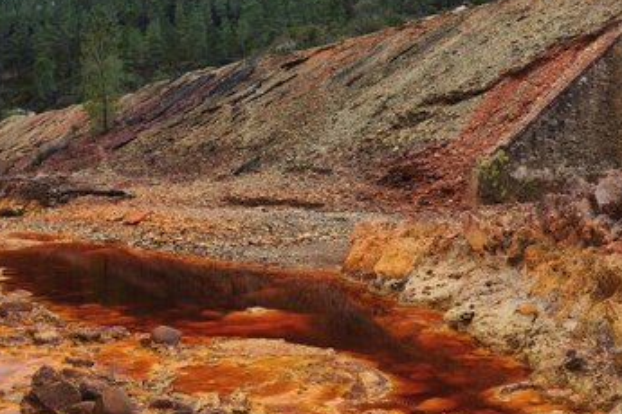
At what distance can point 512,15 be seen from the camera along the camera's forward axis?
88.7ft

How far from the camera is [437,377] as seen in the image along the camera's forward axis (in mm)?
7567

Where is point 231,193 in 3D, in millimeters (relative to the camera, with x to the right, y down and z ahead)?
(-2669, -483, 24746)

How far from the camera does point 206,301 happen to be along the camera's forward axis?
11584 millimetres

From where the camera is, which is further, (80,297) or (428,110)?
(428,110)

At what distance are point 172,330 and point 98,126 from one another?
131ft

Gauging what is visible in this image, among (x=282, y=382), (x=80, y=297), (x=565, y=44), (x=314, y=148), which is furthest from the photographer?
(x=314, y=148)

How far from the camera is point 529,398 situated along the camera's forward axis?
678 centimetres

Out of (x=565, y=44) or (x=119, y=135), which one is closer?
(x=565, y=44)

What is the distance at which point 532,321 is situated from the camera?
28.2ft

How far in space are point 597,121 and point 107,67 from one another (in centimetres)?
3495

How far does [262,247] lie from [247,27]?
63.4m

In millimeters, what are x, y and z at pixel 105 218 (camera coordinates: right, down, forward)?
(-6270, 335, 22783)

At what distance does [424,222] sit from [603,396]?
663 cm

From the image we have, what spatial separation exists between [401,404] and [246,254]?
9.24 m

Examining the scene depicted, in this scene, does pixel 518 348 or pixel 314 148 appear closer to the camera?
pixel 518 348

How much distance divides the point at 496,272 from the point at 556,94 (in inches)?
399

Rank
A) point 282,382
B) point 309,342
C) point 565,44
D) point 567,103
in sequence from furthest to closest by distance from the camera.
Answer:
point 565,44
point 567,103
point 309,342
point 282,382

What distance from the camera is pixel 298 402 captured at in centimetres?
673

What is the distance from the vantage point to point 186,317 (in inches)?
413

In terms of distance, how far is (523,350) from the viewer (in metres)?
8.19

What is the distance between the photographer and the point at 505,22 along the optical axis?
87.7 feet

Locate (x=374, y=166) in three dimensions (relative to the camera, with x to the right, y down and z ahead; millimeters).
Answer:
(2117, -1354, 23291)
